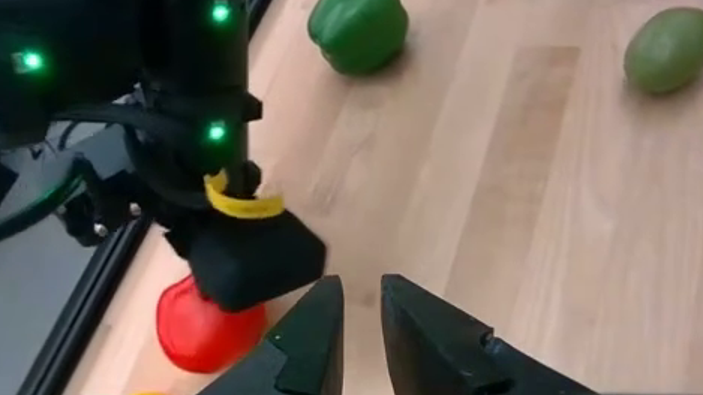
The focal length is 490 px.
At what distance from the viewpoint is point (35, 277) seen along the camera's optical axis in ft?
5.763

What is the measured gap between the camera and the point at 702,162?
332mm

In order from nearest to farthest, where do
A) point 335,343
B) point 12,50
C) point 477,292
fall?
point 335,343 → point 12,50 → point 477,292

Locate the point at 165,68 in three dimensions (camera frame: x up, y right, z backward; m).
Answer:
(0.058, -0.084, -0.214)

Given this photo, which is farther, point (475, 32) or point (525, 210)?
point (475, 32)

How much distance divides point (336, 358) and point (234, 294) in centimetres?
15.5

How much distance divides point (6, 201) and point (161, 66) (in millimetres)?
2381

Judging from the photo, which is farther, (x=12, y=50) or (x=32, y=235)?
(x=32, y=235)

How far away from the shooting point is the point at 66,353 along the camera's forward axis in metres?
0.420

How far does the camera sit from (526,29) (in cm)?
43.6

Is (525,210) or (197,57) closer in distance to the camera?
(197,57)

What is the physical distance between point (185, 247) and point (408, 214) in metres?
0.190

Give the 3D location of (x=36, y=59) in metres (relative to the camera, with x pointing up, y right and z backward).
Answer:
(0.051, -0.116, -0.171)

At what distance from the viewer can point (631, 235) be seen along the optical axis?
32.4cm

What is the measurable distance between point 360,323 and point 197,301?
121 millimetres

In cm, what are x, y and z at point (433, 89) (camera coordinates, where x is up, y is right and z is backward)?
(9.5, 7.2, -43.9)

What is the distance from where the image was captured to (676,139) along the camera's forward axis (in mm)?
345

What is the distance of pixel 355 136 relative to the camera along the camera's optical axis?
0.443 meters

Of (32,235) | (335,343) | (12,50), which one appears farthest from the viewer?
(32,235)

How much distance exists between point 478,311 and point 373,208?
0.117 meters

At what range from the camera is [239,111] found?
24.6 centimetres

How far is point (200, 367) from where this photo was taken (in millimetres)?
343
